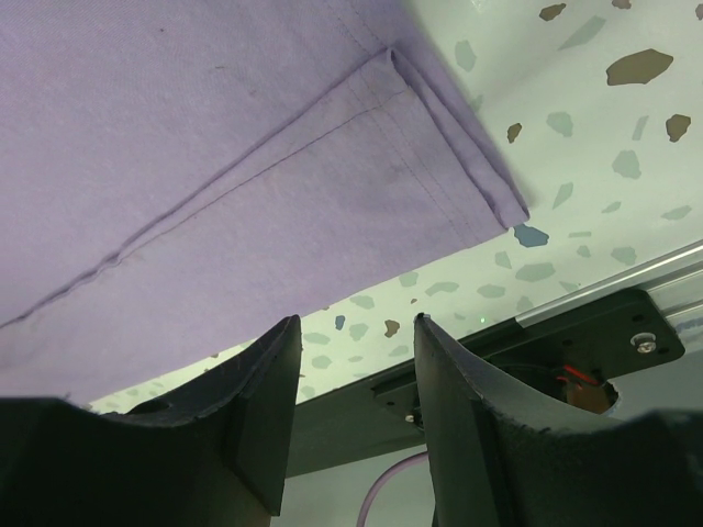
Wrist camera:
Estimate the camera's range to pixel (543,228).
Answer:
~21.3 cm.
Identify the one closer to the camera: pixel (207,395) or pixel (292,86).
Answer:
Pixel (207,395).
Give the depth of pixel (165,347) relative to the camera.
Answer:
~32.9 cm.
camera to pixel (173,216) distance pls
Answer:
~22.9 cm.
